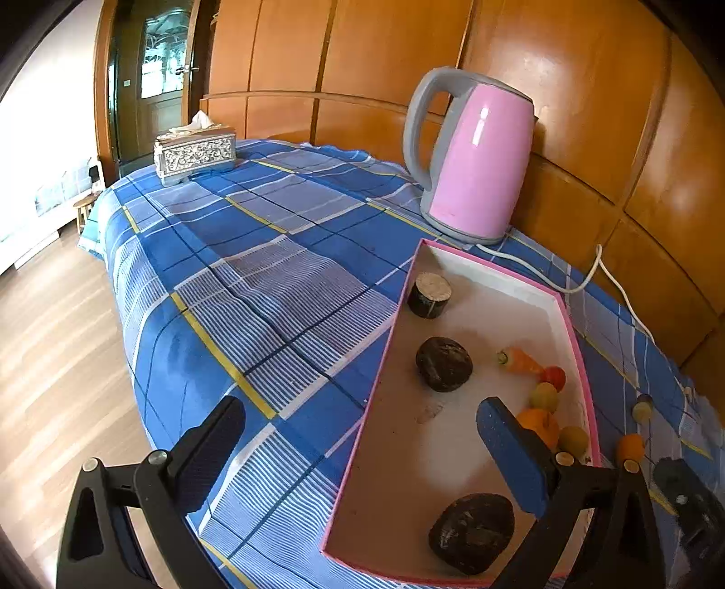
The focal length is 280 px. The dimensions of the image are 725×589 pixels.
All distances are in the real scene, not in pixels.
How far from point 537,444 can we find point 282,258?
276 mm

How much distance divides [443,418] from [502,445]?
0.101m

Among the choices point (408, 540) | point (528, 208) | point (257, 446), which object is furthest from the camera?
point (528, 208)

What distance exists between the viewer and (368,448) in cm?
15.8

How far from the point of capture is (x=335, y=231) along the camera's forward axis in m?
0.341

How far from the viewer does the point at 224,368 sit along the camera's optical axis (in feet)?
0.594

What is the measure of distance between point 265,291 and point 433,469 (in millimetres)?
198

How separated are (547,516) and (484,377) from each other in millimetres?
178

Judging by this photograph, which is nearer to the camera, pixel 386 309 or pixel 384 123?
pixel 386 309

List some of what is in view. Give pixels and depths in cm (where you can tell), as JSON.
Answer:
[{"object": "pink-rimmed tray", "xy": [398, 328]}, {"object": "tissue box", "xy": [195, 151], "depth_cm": 40.1}, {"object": "pink kettle", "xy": [476, 158], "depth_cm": 29.7}]

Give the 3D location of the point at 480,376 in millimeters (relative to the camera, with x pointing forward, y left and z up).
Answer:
(210, -99, -50)

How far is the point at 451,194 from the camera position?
13.50 inches

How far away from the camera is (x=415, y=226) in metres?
0.380

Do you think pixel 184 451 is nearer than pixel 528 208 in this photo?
Yes

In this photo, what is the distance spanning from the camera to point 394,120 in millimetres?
521

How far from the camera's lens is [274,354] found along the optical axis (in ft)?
0.647

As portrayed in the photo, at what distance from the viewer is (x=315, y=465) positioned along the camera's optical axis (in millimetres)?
146

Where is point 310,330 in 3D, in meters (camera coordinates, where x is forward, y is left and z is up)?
(0.219, 0.039, -0.012)
